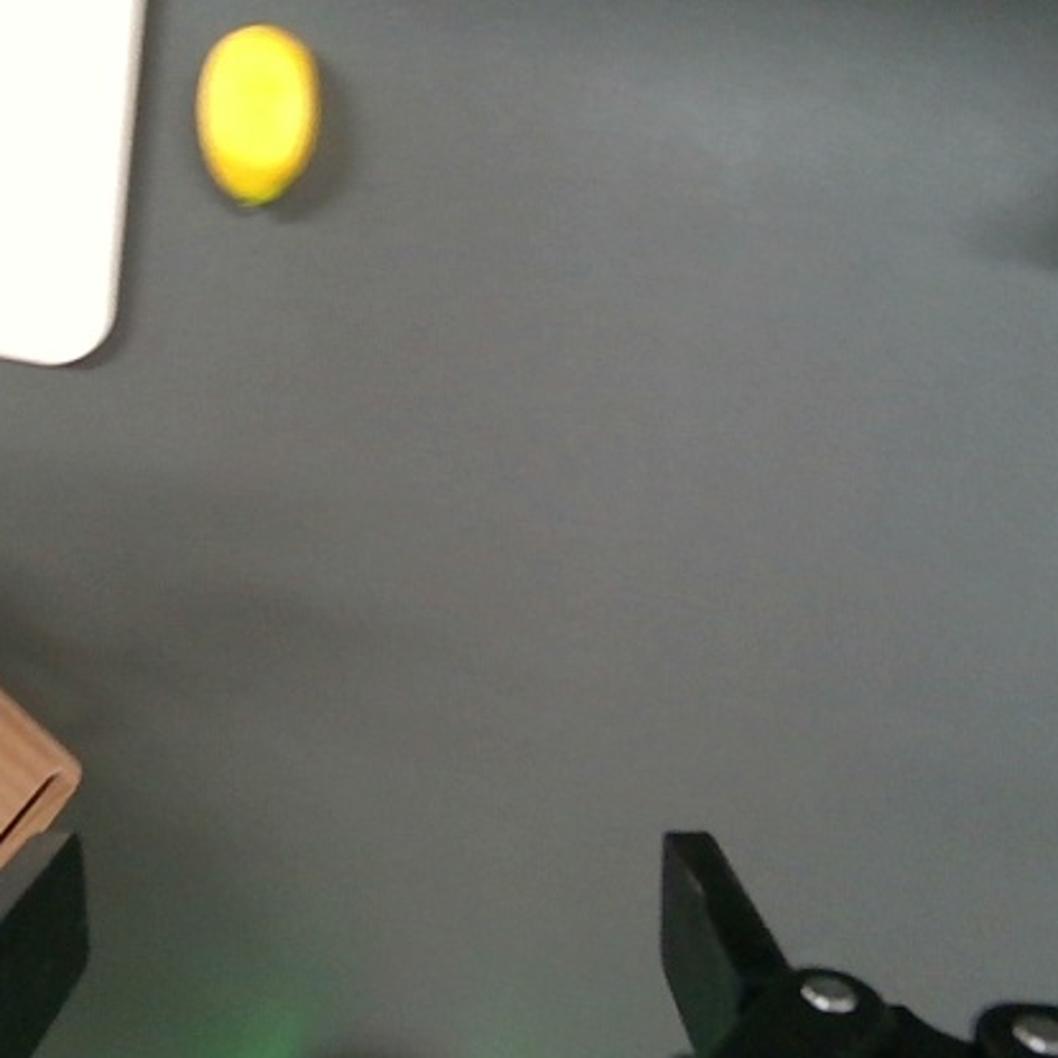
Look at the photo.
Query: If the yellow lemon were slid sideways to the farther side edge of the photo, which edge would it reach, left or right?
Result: right
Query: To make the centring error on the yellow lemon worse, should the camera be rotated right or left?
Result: right
